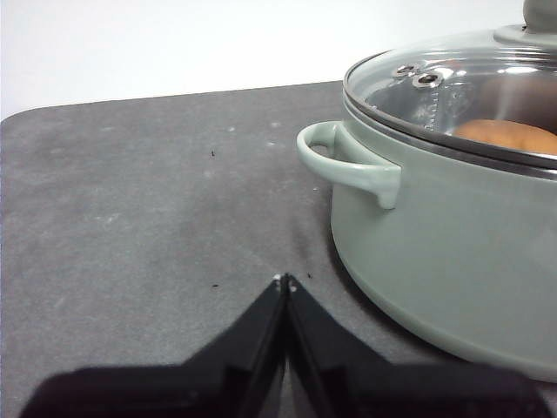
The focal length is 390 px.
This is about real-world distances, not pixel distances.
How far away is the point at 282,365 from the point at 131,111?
0.640 meters

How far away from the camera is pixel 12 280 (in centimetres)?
32.2

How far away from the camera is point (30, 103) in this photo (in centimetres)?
70.2

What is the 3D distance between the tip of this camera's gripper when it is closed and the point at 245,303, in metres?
0.167

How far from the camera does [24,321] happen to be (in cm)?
28.5

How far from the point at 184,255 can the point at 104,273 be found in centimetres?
6.4

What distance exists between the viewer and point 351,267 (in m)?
0.268

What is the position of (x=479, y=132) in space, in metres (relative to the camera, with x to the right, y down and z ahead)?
(0.135, -0.054, 0.276)

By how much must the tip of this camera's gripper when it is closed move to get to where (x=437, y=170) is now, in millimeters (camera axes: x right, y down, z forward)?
(70, -45, 50)

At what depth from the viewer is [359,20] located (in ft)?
2.373

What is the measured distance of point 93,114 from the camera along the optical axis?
2.173 feet

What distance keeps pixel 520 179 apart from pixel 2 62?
2.599ft

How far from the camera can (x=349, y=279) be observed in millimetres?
308

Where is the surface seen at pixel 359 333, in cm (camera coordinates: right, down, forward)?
(5.0, 8.3, 26.6)

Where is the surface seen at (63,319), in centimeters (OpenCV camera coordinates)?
(-16.0, 7.9, 28.6)

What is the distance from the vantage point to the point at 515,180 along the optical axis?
6.38 inches

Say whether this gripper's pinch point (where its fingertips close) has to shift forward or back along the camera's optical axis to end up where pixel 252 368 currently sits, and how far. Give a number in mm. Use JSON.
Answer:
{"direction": "back", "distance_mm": 56}

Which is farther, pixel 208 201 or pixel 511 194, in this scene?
pixel 208 201

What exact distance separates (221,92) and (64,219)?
42.1 cm

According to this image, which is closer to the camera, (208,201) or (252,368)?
(252,368)

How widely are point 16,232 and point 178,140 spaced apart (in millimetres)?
238

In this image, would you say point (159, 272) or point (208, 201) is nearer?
point (159, 272)

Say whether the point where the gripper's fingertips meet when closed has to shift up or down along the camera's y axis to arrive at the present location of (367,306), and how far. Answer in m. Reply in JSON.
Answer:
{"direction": "down", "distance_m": 0.043}

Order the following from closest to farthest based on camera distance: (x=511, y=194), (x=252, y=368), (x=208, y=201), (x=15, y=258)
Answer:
1. (x=252, y=368)
2. (x=511, y=194)
3. (x=15, y=258)
4. (x=208, y=201)

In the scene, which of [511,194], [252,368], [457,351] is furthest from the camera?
[457,351]

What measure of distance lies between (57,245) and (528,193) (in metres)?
0.367

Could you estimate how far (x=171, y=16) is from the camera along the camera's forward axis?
671 mm
